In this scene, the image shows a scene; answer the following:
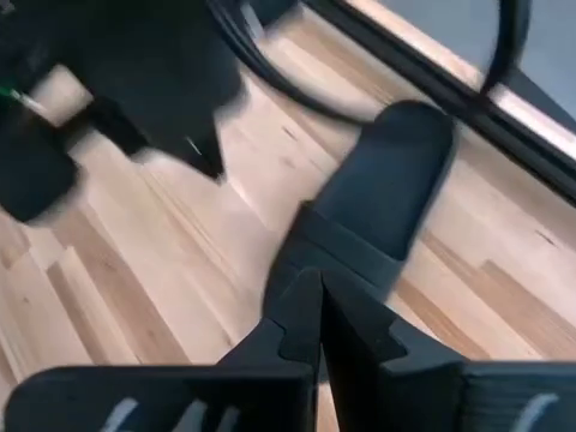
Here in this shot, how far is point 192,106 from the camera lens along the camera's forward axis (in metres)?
0.164

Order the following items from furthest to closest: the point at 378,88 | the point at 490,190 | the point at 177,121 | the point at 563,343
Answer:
1. the point at 378,88
2. the point at 490,190
3. the point at 563,343
4. the point at 177,121

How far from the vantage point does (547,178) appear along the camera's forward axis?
299 millimetres

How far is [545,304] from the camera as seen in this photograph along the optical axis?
284 millimetres

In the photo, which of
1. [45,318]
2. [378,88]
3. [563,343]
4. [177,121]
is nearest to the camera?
[177,121]

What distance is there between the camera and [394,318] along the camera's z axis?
74 mm

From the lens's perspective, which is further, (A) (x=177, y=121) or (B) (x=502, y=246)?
(B) (x=502, y=246)

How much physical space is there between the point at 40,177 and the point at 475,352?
30.5 centimetres

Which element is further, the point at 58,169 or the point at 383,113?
the point at 383,113

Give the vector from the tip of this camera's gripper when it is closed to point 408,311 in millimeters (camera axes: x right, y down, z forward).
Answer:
(86, 57, 201)

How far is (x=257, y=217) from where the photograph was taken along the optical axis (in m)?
0.368

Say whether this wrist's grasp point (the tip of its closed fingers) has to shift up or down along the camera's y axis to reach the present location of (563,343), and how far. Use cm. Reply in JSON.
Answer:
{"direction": "down", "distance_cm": 7.2}

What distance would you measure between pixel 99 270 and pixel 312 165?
0.822 ft

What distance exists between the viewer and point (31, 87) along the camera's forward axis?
504 millimetres

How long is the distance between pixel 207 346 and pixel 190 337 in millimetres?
19

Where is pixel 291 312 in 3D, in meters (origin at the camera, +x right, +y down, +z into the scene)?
(0.001, 0.019, 0.076)

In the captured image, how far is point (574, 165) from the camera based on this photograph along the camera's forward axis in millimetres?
292

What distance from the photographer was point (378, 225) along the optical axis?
0.305 meters

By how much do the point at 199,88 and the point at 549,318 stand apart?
0.941 ft

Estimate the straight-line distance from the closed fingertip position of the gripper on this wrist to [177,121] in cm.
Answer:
10.1

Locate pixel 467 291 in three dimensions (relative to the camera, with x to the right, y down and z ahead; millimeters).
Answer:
(139, 58, 301)

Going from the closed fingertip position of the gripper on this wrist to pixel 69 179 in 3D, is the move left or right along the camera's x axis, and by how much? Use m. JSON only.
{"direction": "left", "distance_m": 0.115}

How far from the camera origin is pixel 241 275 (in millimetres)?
359

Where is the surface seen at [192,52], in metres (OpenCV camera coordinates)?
(-0.037, -0.063, 0.149)

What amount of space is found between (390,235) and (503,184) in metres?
0.102

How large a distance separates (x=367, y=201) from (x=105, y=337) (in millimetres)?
292

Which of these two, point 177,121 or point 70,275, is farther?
point 70,275
